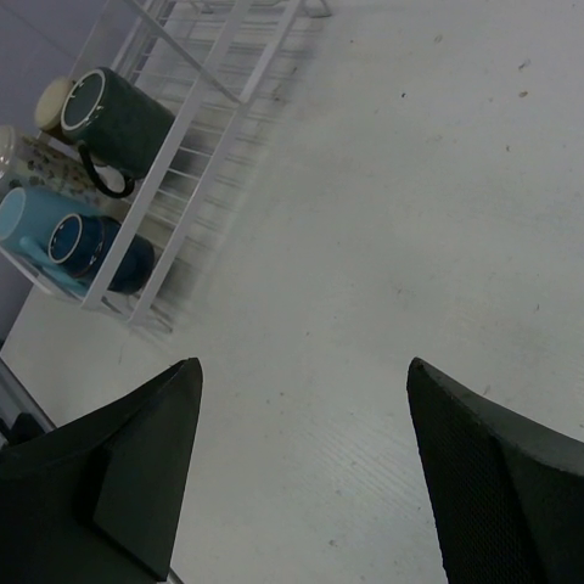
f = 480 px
Which would survive longer if the image were gradually cropped from the left: the dark grey mug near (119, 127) or the light blue cup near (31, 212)? Answer: the dark grey mug
Which side of the light blue cup, right or left as the camera sees it, would you poke so that it slides closer to the dark grey mug? Answer: left
